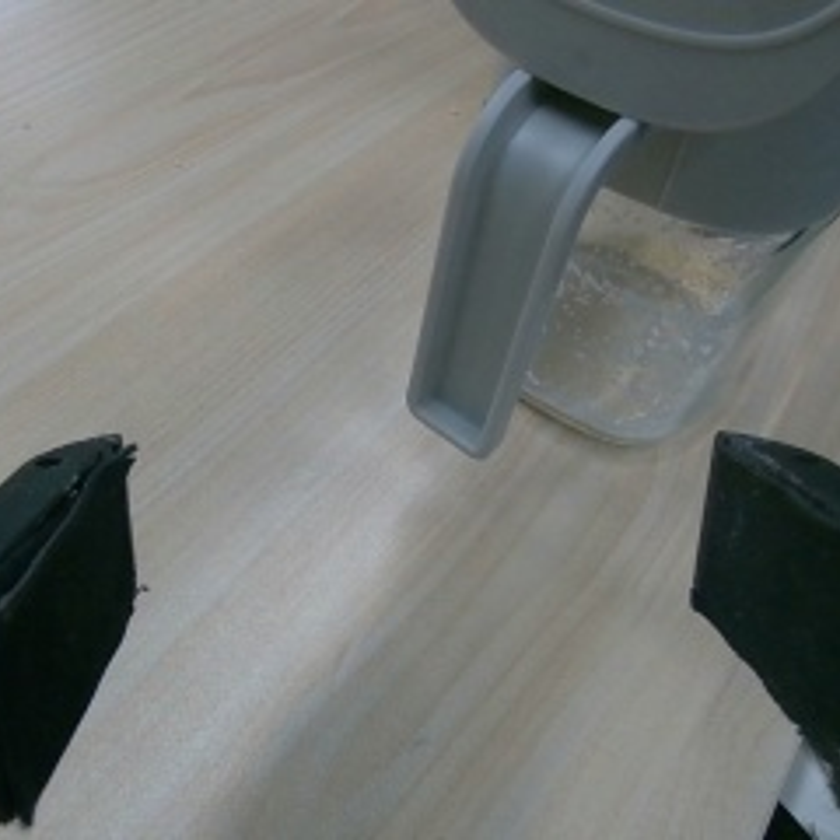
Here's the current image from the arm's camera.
Question: If one sentence says the jug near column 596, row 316 is not left of centre and another says the jug is not right of centre, which sentence is wrong, the first or the second?
Answer: the second

Question: In top-left-origin pixel coordinates, is the y of the jug minus the y of the grey handle positive or negative?
Answer: positive

Question: If the image were rotated by four quarter turns, would the jug sit on the right or left?
Answer: right

Question: To crop the jug out of the photo while keeping the grey handle, which edge should you trim from: bottom or top?
Answer: bottom

